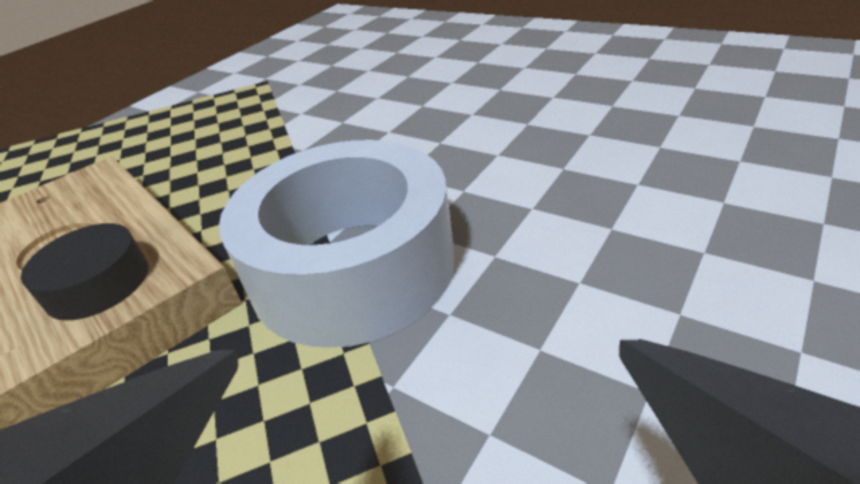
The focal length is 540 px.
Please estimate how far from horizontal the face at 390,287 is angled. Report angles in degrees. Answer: approx. 90 deg
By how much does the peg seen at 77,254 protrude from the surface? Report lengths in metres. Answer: approx. 0.019 m
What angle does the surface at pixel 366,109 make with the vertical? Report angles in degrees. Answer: approx. 90 deg
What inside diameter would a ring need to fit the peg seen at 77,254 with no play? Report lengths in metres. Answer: approx. 0.050 m
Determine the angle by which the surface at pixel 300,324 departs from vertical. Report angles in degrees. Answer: approx. 0 deg
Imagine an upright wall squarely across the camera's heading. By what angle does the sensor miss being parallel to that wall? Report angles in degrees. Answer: approx. 39 deg
